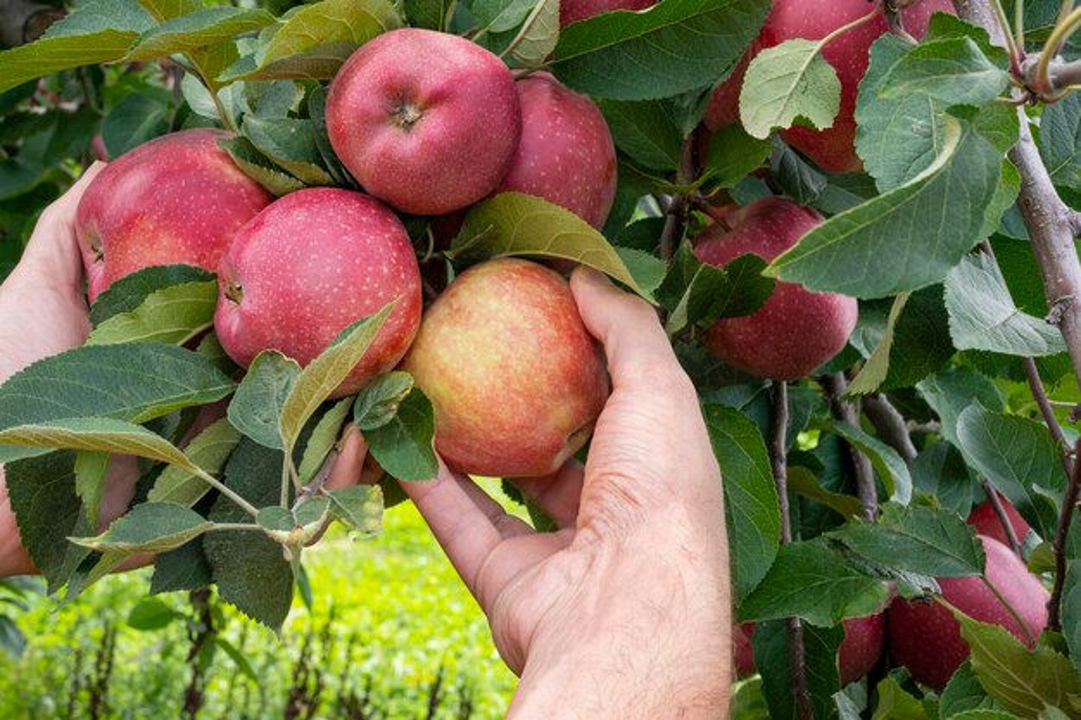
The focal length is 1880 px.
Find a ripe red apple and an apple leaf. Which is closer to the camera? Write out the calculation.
Ripe red apple: at (508, 370), depth ≈ 76.1 cm
Apple leaf: at (903, 227), depth ≈ 64.0 cm
Depths: 64.0 < 76.1
Answer: apple leaf
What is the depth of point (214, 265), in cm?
77.8
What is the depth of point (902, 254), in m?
0.640
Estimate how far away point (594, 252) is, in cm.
75.2
